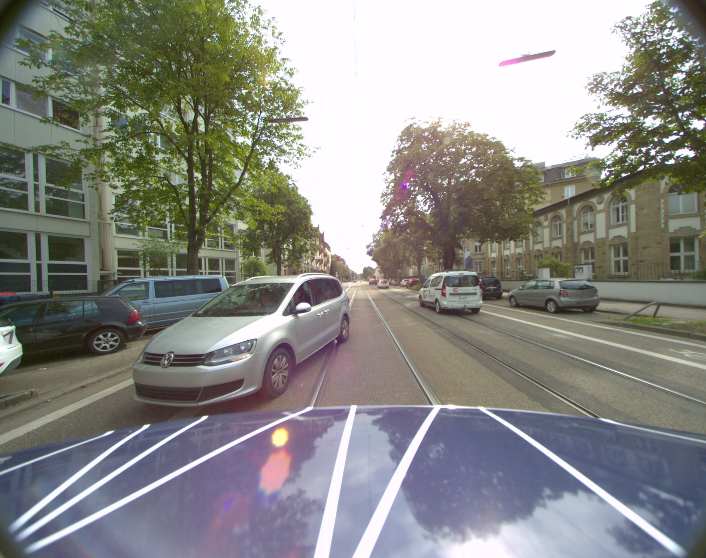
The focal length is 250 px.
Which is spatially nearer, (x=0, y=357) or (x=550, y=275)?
(x=0, y=357)

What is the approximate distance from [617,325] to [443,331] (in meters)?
5.59

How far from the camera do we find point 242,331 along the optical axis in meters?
3.34

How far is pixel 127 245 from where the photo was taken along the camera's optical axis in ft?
57.0

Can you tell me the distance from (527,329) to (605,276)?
1812 cm

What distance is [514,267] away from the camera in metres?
30.2

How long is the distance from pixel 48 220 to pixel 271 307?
14819 millimetres

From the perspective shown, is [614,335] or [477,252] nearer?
[614,335]

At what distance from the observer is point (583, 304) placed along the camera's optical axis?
9481 millimetres

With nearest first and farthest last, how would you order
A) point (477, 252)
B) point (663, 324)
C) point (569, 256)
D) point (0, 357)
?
point (0, 357)
point (663, 324)
point (569, 256)
point (477, 252)

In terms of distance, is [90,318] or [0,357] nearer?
[0,357]

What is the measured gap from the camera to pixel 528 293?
11554mm

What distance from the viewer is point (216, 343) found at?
310 centimetres

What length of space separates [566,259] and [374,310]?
2074cm

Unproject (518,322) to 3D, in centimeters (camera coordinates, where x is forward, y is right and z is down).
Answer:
(895, 591, 145)

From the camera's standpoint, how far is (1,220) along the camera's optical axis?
10621mm

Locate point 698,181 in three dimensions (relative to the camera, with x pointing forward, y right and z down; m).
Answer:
(6.27, 8.71, -2.52)

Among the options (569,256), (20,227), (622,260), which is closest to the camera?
(20,227)

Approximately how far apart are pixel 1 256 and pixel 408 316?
2150 cm

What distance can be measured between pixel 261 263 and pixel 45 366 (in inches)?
979

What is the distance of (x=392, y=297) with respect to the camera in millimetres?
21438

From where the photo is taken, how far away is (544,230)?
82.1 feet

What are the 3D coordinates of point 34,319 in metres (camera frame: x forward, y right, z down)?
(5.30, -6.85, 0.81)
